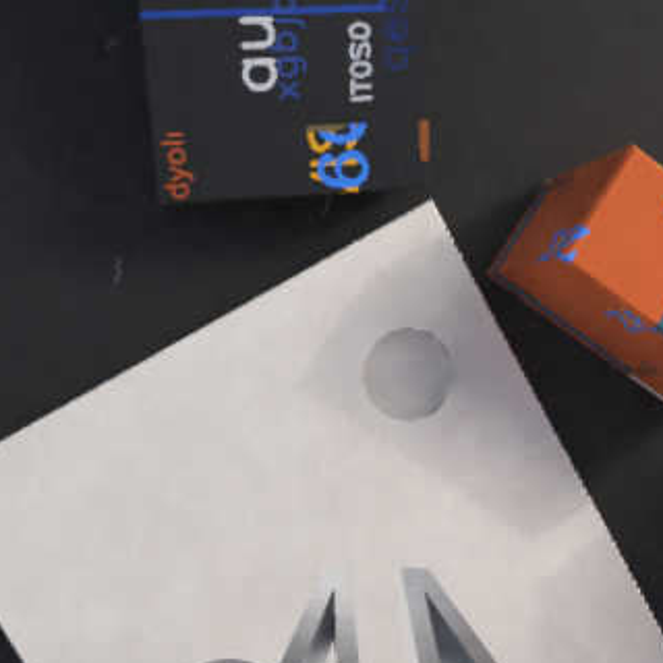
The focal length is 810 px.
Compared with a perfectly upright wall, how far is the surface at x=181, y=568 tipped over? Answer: approx. 90°
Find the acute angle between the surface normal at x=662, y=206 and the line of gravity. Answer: approx. 0°
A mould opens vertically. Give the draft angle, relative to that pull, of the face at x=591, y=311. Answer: approx. 0°
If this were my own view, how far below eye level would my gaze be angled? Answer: approx. 80°
